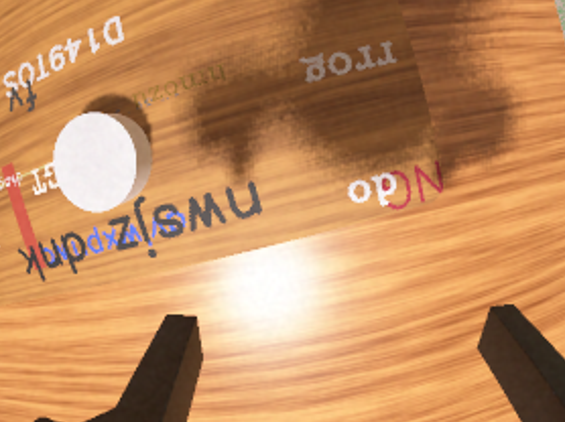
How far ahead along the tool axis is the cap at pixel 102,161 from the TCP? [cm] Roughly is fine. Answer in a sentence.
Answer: In the pointing direction, the distance still to close between the jaws and the cap at pixel 102,161 is 7 cm.
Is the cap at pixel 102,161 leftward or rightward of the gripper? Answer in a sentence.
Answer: Relative to my fingers, the cap at pixel 102,161 is on my left.
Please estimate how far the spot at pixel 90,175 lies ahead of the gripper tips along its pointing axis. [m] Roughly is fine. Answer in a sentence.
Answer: Counting only the direction the gripper points, the spot at pixel 90,175 is ahead of the jaw tips by 0.07 m.
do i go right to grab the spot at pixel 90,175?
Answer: No.
